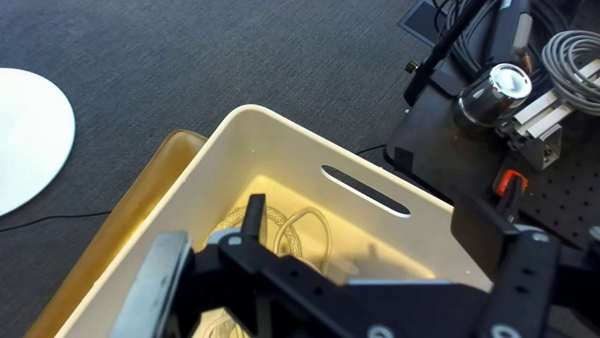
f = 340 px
[request] Distance, the surface at x=534, y=83 to the surface at x=176, y=203? (Unit: cm) Leave out the unit.
[reply] 50.4
[request] Which is nearer to the camera, would you say: the surface at x=573, y=195 or the surface at x=321, y=179?
[reply] surface at x=321, y=179
[request] Give the 3D distance separating the surface at x=321, y=179 and the surface at x=109, y=232. (Unit: cm) Leave out the unit.
[reply] 27.5
[request] Depth of the surface at x=534, y=83 from the viewer? (Unit: cm) Leave out the unit.
[reply] 49.0
[request] Which one's nearer, the surface at x=109, y=232 or the surface at x=331, y=164?
[reply] surface at x=331, y=164
